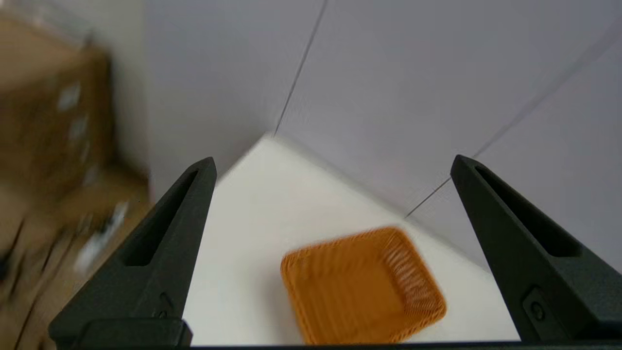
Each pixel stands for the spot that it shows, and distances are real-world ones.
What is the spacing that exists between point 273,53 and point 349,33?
0.565 feet

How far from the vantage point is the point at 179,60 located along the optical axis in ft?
2.554

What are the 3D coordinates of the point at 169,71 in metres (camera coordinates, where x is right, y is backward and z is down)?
(-0.386, -0.820, -0.285)

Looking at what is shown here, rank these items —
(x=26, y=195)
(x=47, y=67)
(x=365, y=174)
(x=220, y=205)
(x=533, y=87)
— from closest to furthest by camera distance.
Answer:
1. (x=533, y=87)
2. (x=220, y=205)
3. (x=365, y=174)
4. (x=47, y=67)
5. (x=26, y=195)

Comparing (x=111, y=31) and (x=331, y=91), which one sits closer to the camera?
(x=331, y=91)

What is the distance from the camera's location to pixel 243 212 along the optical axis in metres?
0.648

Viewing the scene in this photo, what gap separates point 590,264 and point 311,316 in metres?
0.554

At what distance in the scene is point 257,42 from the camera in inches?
25.48

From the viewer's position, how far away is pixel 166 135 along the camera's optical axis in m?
1.007

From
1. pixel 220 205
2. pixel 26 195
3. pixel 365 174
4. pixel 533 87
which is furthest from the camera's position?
pixel 26 195

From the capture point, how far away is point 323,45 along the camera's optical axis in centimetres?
59.0

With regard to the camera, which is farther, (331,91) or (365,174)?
(365,174)

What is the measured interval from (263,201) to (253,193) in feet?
0.093

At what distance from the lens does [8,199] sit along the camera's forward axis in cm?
112.4

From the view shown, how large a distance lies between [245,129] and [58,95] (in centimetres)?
57.6

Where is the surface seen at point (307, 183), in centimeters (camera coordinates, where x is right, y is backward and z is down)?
(-2.0, -75.8, 1.0)

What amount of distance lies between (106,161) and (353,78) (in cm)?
115.4

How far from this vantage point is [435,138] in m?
0.617

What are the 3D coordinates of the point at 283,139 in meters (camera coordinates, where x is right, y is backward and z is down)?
(-0.082, -0.797, -0.100)

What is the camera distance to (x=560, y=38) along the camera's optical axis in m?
0.442

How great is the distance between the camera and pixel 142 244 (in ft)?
0.263

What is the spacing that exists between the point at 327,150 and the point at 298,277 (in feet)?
1.017

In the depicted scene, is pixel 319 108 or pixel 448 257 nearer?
pixel 319 108
